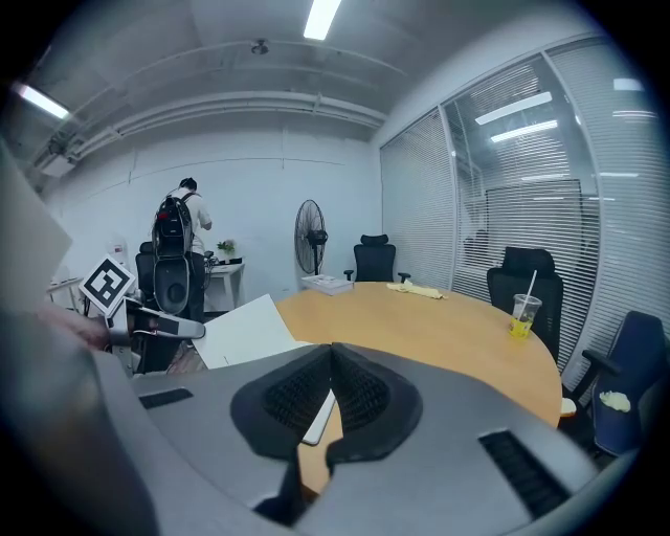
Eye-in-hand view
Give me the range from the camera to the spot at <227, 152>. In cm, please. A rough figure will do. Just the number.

159

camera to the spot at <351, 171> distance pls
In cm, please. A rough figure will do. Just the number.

212

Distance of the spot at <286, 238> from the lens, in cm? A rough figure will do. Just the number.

200

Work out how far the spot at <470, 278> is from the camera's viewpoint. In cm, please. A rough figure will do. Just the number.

104

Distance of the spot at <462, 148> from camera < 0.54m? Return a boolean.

false

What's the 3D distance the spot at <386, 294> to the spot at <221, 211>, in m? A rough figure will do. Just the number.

2.09

